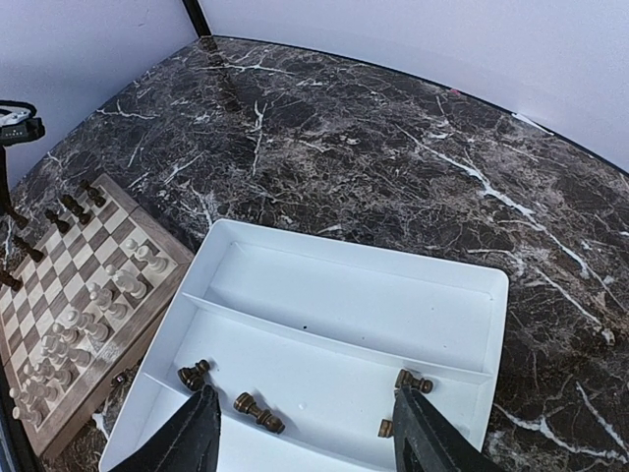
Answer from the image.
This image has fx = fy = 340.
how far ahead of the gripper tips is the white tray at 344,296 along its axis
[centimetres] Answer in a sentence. Along the gripper's pointing direction, the white tray at 344,296 lies ahead of the fingertips by 17.2 cm.
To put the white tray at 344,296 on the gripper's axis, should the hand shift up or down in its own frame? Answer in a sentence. In the gripper frame, the vertical direction toward the white tray at 344,296 is down.
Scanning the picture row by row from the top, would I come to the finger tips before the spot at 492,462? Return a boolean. True.
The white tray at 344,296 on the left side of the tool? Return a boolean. false
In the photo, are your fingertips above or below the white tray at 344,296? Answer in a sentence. In the photo, the fingertips are below the white tray at 344,296.
